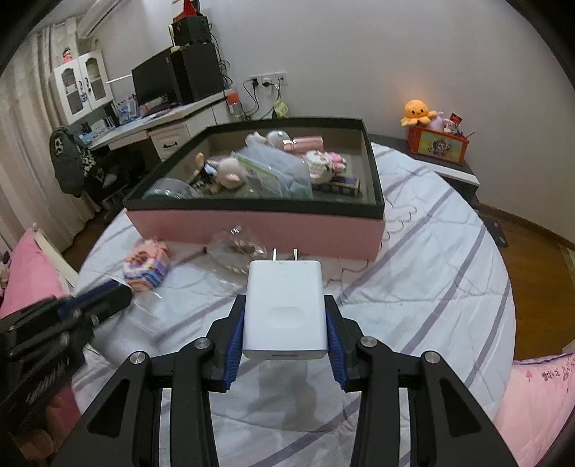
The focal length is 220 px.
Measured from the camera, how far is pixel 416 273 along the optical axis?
167 mm

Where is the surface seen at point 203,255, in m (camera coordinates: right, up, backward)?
(-0.082, -0.009, -0.216)

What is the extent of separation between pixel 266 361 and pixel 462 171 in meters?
1.252

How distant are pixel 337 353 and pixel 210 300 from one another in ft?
0.429

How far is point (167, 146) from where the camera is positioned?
3.365 ft

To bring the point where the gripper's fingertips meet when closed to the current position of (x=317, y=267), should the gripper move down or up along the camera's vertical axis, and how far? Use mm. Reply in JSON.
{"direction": "up", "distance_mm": 26}

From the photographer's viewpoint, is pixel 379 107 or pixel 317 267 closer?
pixel 317 267

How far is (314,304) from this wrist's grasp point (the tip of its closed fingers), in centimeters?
3.3

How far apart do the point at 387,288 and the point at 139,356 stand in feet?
0.563

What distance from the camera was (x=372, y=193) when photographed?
0.197 metres

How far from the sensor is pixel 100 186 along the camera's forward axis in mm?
1254

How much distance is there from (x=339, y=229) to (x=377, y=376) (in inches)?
4.88

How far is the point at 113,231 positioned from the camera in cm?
26.8

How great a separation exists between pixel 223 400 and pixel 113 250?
0.245 m

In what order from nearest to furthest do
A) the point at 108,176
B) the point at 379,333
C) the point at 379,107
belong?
the point at 379,333, the point at 379,107, the point at 108,176

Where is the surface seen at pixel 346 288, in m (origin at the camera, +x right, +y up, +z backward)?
(0.051, -0.034, -0.171)

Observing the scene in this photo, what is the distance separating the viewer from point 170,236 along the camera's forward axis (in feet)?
0.754

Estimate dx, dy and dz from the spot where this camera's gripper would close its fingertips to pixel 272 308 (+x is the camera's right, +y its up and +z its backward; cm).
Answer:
(-0.6, 0.8, 3.0)

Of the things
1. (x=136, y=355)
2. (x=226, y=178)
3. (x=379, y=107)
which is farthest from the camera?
(x=379, y=107)

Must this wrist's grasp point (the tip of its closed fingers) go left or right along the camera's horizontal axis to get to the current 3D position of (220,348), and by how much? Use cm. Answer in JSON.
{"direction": "left", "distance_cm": 2.5}

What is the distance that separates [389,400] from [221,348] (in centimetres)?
6.2

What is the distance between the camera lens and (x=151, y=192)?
0.706 ft

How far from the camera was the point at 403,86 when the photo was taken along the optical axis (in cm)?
85.4

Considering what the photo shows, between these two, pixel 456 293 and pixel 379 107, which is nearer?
pixel 456 293

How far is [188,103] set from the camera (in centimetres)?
99.5

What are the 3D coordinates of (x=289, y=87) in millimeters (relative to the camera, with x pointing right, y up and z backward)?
(36, 958, -1090)

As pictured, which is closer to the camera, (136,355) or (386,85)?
(136,355)
